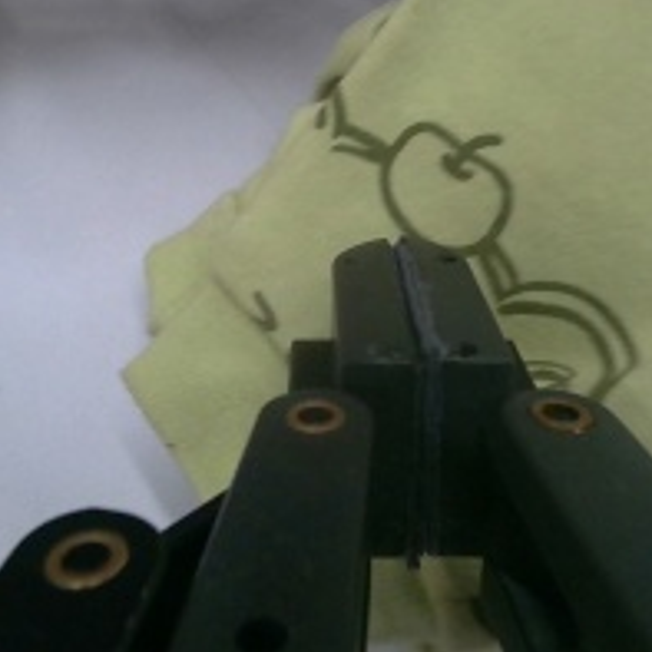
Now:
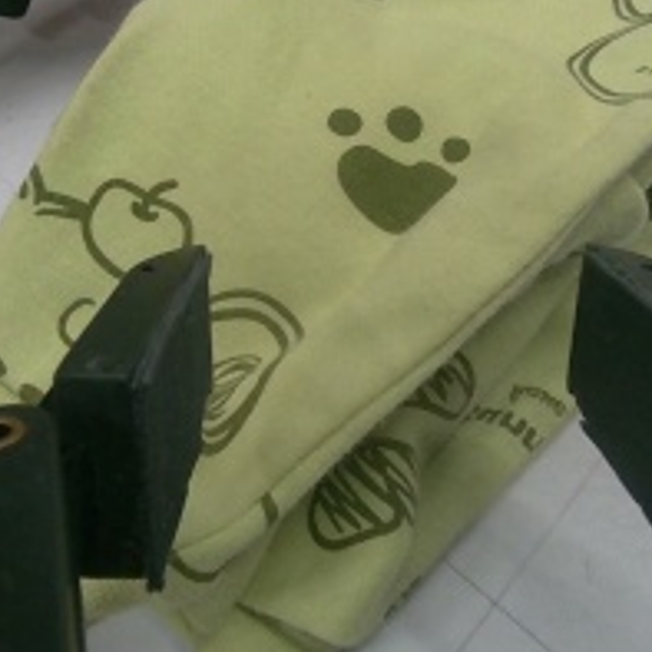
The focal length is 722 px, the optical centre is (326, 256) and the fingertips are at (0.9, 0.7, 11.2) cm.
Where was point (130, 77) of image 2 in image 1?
[461, 0]
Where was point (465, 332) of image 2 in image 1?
out of view
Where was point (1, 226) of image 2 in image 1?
[287, 155]
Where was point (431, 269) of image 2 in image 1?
out of view
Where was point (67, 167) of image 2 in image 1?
[375, 98]
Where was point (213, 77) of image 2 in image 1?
[563, 14]
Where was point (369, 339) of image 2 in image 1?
out of view
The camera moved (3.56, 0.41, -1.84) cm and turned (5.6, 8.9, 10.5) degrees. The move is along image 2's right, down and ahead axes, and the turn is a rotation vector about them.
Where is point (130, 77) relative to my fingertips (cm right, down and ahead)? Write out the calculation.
In image 1: (461, 0)
Lens distortion: small
Corrected for the turn = (461, 0) rotated by (-5.6, -8.9, -10.5) degrees = (305, 70)
Shift in x = 305 − 130 = 175 px
Pixels from centre = 305 − 326 = -21 px
Depth = (focal length × move right − pixels from centre × move ahead) / shift = (722 × 3.56 − (-21) × (-1.84)) / 175 = (2570.32 − 38.64) / 175 = 2531.68 / 175 = 14.5 cm
Right of the camera = (x − centre x) × depth / focal length = (130 − 326) × 14.5 / 722 = -3.9 cm
Down from the camera = (y − centre y) × depth / focal length = (77 − 256) × 14.5 / 722 = -3.6 cm
From the fingertips = (right, down, depth) − fingertips = (-3.9, -3.6, 14.5) − (0.9, 0.7, 11.2) = (-4.8, -4.3, 3.3) cm
Between the fingers? no
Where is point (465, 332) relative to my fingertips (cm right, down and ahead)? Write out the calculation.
In image 1: out of view, so can't triangulate
Depth ≈ 11.8 cm
Right of the camera = (x − centre x) × depth / focal length = (465 − 326) × 11.8 / 722 = 2.3 cm
Down from the camera = (y − centre y) × depth / focal length = (332 − 256) × 11.8 / 722 = 1.2 cm
From the fingertips = (right, down, depth) − fingertips = (2.3, 1.2, 11.8) − (0.9, 0.7, 11.2) = (1.4, 0.5, 0.6) cm
Between the fingers? yes
